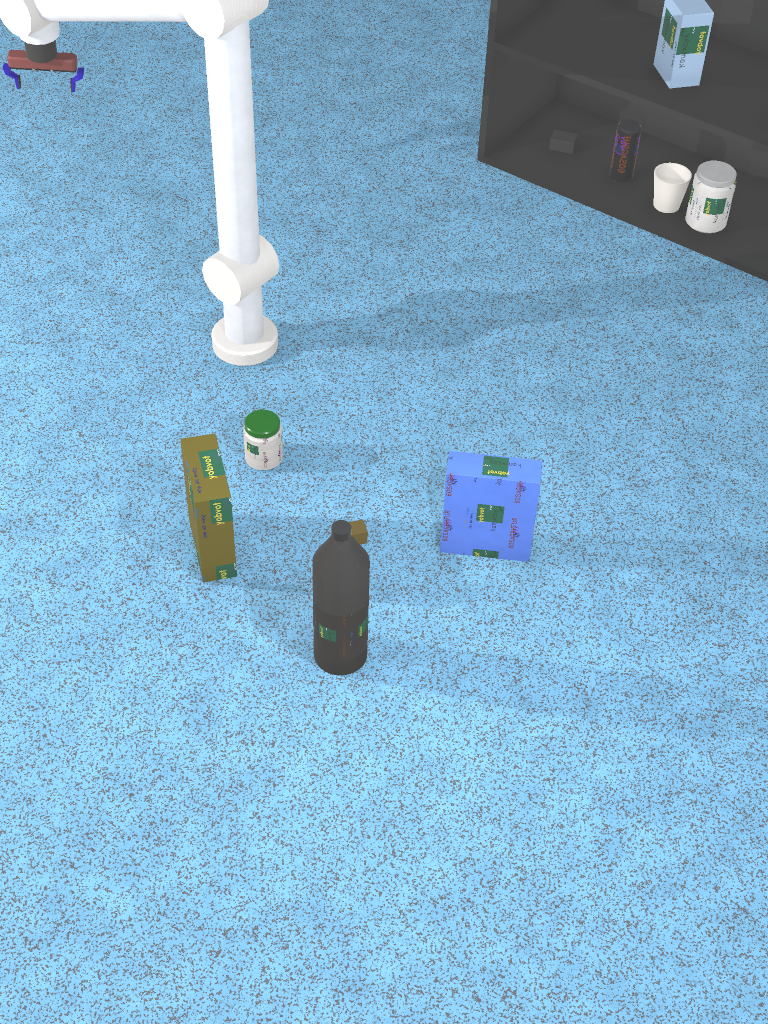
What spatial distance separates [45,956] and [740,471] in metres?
1.490

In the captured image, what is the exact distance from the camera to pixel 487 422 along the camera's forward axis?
2.788 metres

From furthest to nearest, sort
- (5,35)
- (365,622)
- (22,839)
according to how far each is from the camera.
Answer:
1. (5,35)
2. (365,622)
3. (22,839)

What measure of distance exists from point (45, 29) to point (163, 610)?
3.652ft

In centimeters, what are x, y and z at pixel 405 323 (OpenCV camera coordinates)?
(4.4, -38.3, 297.8)

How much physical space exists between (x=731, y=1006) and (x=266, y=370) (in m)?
1.466

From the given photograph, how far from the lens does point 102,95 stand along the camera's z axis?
11.546ft

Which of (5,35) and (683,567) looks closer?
(683,567)

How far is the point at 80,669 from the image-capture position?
237.4 centimetres

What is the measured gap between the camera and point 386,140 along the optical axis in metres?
3.421

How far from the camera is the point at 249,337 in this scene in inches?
112.54

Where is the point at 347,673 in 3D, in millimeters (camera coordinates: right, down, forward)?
(-59, 262, 2378)

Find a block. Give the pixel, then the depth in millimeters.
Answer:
(359, 531), 2551 millimeters

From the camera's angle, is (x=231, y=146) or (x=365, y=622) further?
(x=231, y=146)

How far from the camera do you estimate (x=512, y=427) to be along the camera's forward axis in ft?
9.122

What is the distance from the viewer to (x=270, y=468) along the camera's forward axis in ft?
8.794

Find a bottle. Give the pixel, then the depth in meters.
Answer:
(340,602), 2.241 meters

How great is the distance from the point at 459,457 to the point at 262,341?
0.616 meters

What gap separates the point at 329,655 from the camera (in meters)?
2.345
